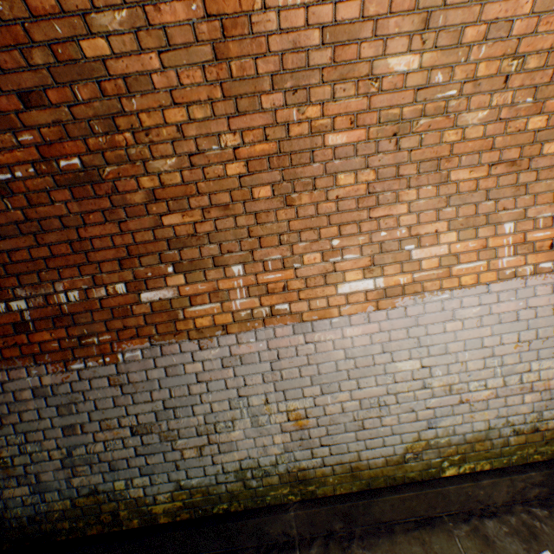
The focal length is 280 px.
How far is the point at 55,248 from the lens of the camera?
209cm

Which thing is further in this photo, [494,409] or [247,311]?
[494,409]

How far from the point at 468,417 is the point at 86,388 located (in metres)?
3.25

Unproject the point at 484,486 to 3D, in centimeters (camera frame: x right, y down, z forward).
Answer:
(175, 176, 234)

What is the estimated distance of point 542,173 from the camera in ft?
6.97

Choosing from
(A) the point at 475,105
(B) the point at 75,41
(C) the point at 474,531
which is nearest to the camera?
(B) the point at 75,41

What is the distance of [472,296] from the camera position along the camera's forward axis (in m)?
2.29

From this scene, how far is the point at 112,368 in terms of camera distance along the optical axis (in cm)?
227

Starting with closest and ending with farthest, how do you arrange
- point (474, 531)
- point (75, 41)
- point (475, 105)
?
1. point (75, 41)
2. point (475, 105)
3. point (474, 531)

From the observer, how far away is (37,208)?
1979 mm

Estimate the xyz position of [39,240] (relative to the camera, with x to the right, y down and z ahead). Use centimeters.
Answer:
(-177, -27, 206)

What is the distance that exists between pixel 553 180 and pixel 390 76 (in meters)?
1.56

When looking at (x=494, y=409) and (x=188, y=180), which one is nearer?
(x=188, y=180)

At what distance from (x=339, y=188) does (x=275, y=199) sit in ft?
1.60

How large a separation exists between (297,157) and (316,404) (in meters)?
1.98

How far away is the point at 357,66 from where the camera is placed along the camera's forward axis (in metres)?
1.71

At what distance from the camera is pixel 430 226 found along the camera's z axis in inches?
86.0

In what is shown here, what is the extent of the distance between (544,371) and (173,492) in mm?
3351

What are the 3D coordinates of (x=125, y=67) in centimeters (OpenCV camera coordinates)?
(-87, -121, 159)

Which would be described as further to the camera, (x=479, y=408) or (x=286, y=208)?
(x=479, y=408)

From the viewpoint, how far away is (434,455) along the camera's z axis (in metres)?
2.42

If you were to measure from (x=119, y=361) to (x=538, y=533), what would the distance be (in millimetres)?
3577

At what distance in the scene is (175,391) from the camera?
90.8 inches
